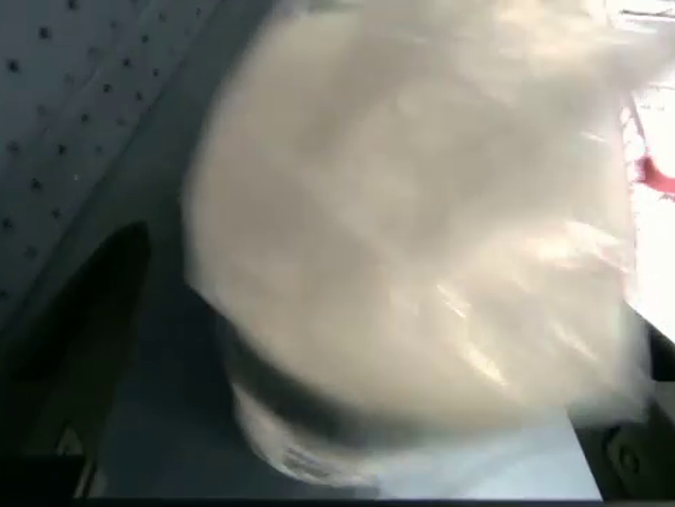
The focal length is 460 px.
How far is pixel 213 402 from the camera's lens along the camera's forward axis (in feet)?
0.709

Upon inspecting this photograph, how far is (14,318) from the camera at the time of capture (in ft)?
0.746

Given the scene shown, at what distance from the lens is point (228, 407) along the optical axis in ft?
0.707

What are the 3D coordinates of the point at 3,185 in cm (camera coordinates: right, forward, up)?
(-16.6, 21.5, 3.4)

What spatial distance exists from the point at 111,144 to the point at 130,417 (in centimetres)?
17.4

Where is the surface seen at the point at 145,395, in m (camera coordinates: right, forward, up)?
(-0.093, 0.215, -0.069)

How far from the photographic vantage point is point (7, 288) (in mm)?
223

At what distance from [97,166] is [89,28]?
0.260ft

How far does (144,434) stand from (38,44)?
0.669ft

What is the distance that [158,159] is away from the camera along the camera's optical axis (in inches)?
11.51

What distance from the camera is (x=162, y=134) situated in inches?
11.98

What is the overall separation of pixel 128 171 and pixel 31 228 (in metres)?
0.072

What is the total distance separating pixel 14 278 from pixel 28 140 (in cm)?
7.3

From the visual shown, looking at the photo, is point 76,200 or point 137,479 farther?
point 76,200

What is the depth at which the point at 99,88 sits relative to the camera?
27.1cm

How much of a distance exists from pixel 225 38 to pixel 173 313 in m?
0.236

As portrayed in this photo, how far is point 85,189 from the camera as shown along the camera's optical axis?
10.52 inches

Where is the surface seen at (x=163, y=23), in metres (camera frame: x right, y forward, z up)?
(-0.125, 0.323, 0.166)

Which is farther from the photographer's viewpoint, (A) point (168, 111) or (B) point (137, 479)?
(A) point (168, 111)

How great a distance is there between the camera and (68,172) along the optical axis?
0.255 meters
